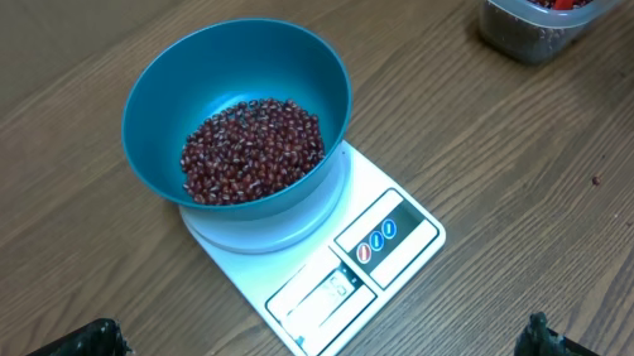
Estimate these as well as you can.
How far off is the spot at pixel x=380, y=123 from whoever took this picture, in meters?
Close to 0.401 meters.
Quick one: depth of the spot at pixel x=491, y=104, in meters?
Roughly 0.398 meters.
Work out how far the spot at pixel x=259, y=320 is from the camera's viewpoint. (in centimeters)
Its depth is about 32.2 centimeters.
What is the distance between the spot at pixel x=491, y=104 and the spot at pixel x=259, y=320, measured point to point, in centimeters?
Straight line: 29.4 centimeters.
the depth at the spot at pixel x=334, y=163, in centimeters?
The spot at pixel x=334, y=163 sits about 31.4 centimeters away.
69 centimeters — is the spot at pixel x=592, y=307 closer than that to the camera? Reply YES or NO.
YES
